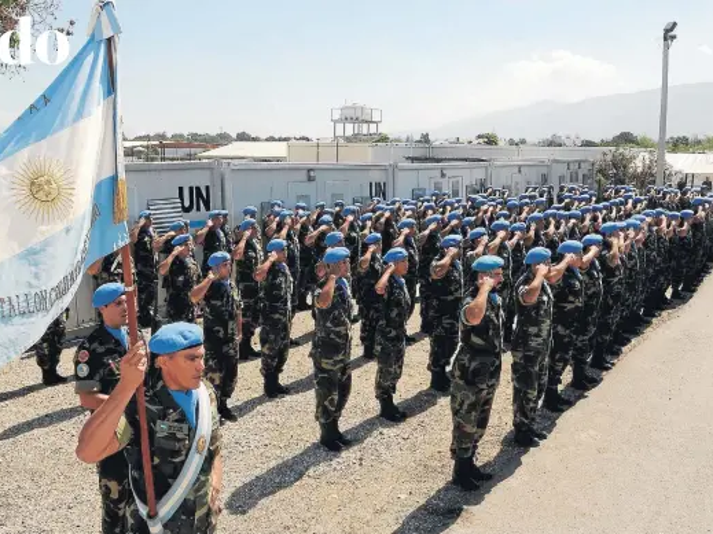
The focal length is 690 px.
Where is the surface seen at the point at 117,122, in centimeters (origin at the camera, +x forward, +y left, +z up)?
(298, 104, 63)

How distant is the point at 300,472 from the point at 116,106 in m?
4.22

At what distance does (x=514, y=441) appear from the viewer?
274 inches

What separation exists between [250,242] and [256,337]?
177cm

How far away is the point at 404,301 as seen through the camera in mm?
7496

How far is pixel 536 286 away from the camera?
21.2 ft

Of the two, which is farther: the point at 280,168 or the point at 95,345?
the point at 280,168

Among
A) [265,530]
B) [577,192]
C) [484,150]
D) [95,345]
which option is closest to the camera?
[95,345]

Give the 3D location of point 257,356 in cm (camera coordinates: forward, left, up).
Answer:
(1003, 145, -130)

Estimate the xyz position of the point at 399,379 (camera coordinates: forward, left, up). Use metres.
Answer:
(8.23, -0.50, -1.34)

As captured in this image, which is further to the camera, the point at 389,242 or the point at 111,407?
the point at 389,242

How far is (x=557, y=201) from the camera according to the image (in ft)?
71.0

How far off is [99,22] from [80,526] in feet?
13.3

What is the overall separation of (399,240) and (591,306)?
10.4ft

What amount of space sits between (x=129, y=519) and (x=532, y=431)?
4.46m

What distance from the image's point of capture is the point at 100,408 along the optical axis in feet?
9.21

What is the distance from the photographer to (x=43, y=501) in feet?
18.7

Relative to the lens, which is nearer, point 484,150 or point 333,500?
point 333,500

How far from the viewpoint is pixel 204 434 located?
10.5ft

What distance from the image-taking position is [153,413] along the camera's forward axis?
3.21 metres

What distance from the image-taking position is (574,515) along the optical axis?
5545 mm

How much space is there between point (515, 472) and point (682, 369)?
13.6 ft

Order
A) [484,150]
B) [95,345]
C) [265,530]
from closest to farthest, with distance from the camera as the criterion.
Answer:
[95,345]
[265,530]
[484,150]
